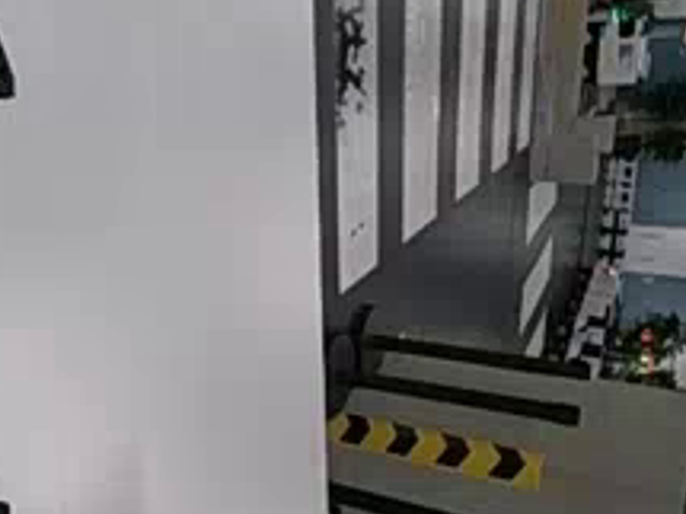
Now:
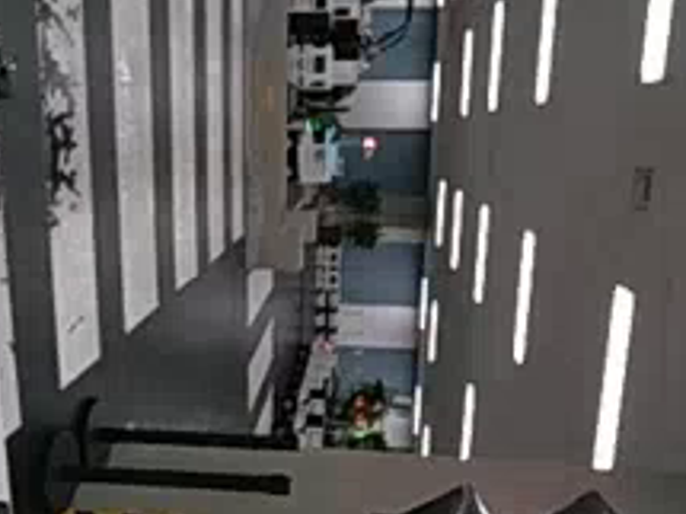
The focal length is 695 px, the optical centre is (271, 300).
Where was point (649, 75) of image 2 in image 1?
out of view
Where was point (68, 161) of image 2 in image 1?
[356, 58]
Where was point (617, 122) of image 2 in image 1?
out of view
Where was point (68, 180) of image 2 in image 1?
[355, 78]
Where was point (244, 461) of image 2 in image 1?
[526, 385]
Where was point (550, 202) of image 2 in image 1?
out of view
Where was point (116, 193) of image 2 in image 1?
[402, 93]
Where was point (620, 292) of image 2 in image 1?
out of view
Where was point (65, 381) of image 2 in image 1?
[344, 286]
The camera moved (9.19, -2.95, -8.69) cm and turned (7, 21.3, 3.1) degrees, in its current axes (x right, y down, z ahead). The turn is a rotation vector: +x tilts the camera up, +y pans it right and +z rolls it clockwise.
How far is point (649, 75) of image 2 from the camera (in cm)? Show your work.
In image 1: out of view, so can't triangulate
Depth ≈ 379.1 cm
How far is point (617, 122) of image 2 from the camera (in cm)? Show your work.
In image 1: out of view, so can't triangulate
Depth ≈ 429.6 cm
